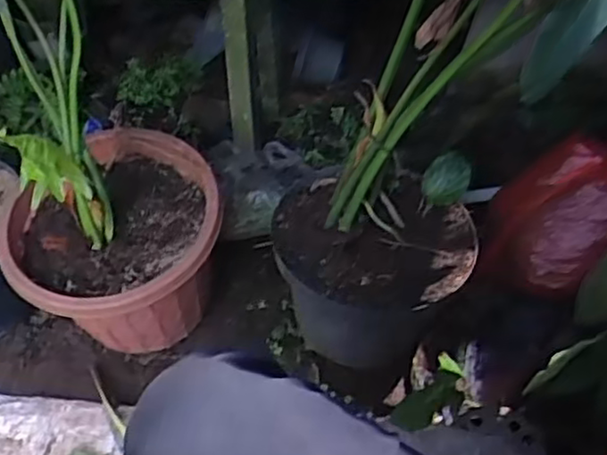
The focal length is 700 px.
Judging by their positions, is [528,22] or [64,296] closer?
[528,22]

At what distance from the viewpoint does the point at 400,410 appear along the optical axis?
86.7cm

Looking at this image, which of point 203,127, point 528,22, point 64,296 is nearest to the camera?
point 528,22

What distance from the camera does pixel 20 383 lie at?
992 mm

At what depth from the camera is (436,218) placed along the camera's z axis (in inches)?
38.92

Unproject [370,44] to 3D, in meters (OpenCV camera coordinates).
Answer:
(0.145, -0.397, 1.524)

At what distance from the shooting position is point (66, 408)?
3.181ft

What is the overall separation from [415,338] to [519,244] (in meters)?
0.209

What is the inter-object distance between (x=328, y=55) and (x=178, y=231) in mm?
685

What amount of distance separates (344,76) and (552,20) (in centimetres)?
99.4

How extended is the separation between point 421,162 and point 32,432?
797mm

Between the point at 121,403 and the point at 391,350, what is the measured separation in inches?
15.38

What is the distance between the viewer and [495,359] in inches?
39.77

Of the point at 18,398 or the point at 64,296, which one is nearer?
the point at 64,296

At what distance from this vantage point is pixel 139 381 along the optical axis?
101.3cm

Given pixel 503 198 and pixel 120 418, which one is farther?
pixel 503 198

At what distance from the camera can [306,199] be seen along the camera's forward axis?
0.994 meters

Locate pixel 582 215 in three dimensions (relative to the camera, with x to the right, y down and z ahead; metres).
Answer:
(0.399, -0.017, 1.019)

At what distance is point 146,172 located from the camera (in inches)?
39.71

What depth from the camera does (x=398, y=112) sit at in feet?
2.766

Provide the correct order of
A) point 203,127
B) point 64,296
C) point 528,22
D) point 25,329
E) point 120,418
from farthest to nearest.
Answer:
1. point 203,127
2. point 25,329
3. point 120,418
4. point 64,296
5. point 528,22

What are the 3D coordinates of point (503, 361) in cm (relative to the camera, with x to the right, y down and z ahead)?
(28.4, 19.1, 100.8)

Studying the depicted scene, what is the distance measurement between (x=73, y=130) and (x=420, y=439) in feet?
1.748
